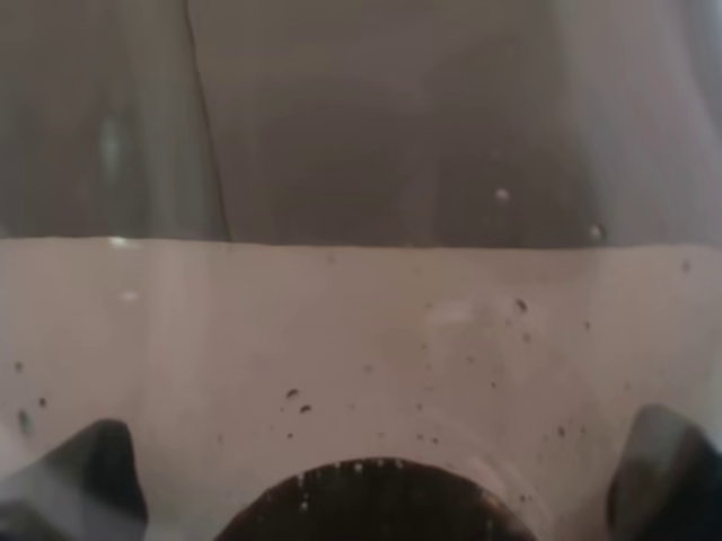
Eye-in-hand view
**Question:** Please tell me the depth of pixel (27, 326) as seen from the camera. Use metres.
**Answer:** Depth: 0.332 m.

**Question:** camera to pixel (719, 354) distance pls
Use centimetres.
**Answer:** That's 29.5 cm.

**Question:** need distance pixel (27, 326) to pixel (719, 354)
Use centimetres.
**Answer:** It comes to 31.7 cm.

